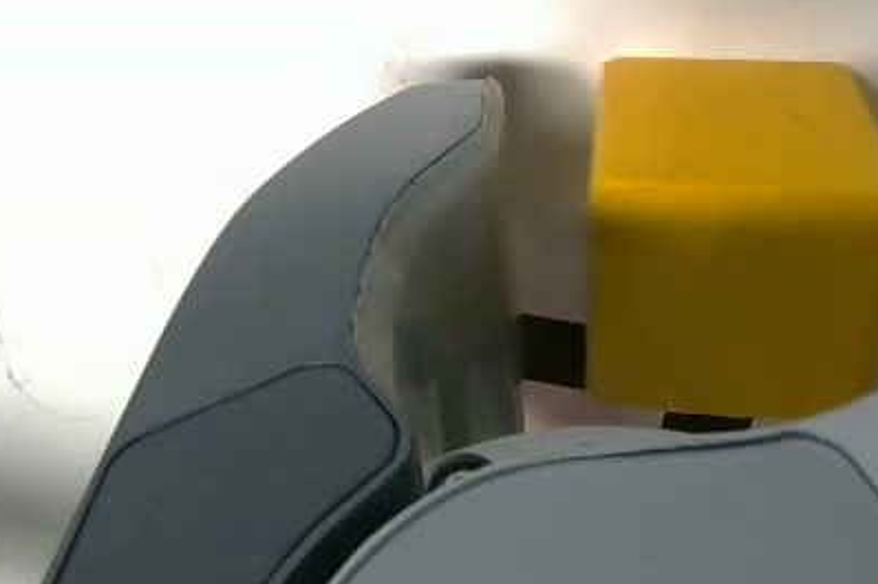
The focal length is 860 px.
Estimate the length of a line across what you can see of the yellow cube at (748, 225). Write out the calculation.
Real size ≈ 5.2 cm
Edge pixels: (743, 415), (753, 62)
Apparent size = √((753 − 743)² + (415 − 62)²) = 353 px
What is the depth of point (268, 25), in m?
0.15
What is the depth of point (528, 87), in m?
0.15
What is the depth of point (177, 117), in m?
0.16
